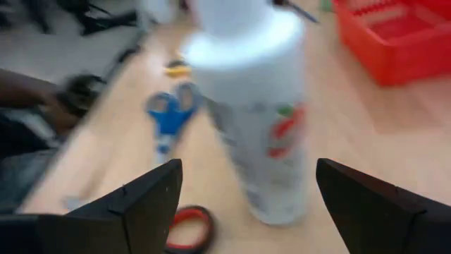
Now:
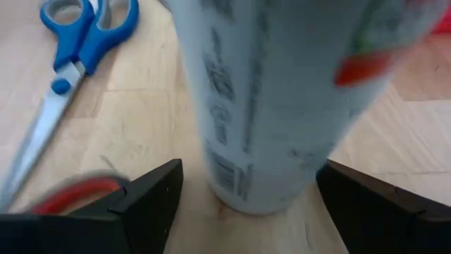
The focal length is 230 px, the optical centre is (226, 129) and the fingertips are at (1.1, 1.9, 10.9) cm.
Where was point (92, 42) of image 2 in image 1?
[175, 120]
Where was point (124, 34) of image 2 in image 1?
[191, 113]
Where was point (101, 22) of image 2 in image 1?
[178, 107]
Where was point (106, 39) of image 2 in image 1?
[182, 117]
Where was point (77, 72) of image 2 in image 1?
[170, 139]
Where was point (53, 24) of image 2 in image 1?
[154, 112]
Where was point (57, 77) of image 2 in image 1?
[160, 143]
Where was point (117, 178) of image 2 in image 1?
[197, 207]
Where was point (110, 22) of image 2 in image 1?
[183, 105]
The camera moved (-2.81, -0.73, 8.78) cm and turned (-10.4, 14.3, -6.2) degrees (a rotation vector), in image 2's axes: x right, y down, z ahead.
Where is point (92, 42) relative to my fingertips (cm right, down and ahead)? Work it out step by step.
In image 1: (175, 120)
Lens distortion: small
With the camera's turn undone = (175, 120) rotated by (10.4, -14.3, 6.2) degrees = (111, 65)
Shift in y = 65 - 42 = 23 px
Pixels from centre = 65 - 129 = -64 px
Depth = (focal length * move down - pixels from centre * move ahead) / shift = (230 * (-0.73) - (-64) * 8.78) / 23 = (-167.9 - (-561.92)) / 23 = 394.02 / 23 = 17.1 cm
Right of the camera = (x - centre x) * depth / focal length = (92 - 226) * 17.1 / 230 = -10.0 cm
Down from the camera = (y - centre y) * depth / focal length = (42 - 129) * 17.1 / 230 = -6.5 cm
From the fingertips = (right, down, depth) - fingertips = (-10.0, -6.5, 17.1) - (1.1, 1.9, 10.9) = (-11.1, -8.4, 6.2) cm
If I closed now, would that point be between the fingertips? no
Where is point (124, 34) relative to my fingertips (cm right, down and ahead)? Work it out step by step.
In image 1: (191, 113)
Lens distortion: small
With the camera's turn undone = (191, 113) rotated by (10.4, -14.3, 6.2) degrees = (131, 60)
Shift in y = 60 - 34 = 26 px
Pixels from centre = 60 - 129 = -69 px
Depth = (focal length * move down - pixels from centre * move ahead) / shift = (230 * (-0.73) - (-69) * 8.78) / 26 = (-167.9 - (-605.82)) / 26 = 437.92 / 26 = 16.8 cm
Right of the camera = (x - centre x) * depth / focal length = (124 - 226) * 16.8 / 230 = -7.5 cm
Down from the camera = (y - centre y) * depth / focal length = (34 - 129) * 16.8 / 230 = -6.9 cm
From the fingertips = (right, down, depth) - fingertips = (-7.5, -6.9, 16.8) - (1.1, 1.9, 10.9) = (-8.6, -8.8, 5.9) cm
If I closed now, would that point be between the fingertips? no
